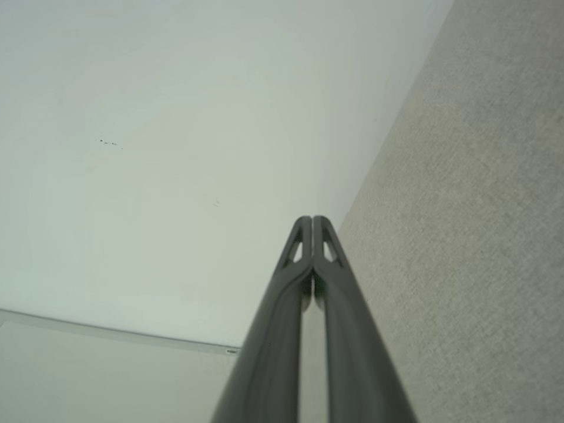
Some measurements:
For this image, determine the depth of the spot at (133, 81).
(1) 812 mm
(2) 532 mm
2
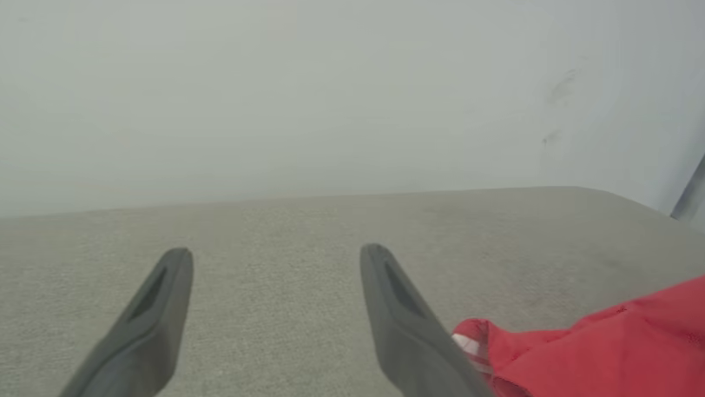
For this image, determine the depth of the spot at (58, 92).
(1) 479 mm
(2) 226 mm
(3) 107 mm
1
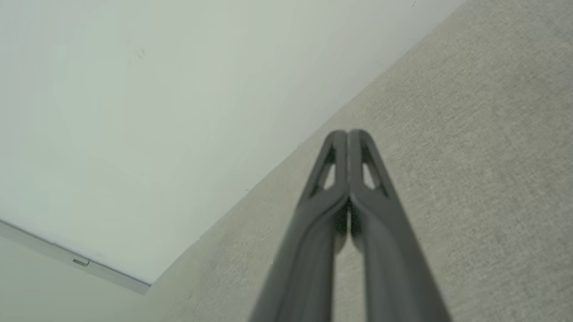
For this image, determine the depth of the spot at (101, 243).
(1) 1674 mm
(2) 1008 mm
2
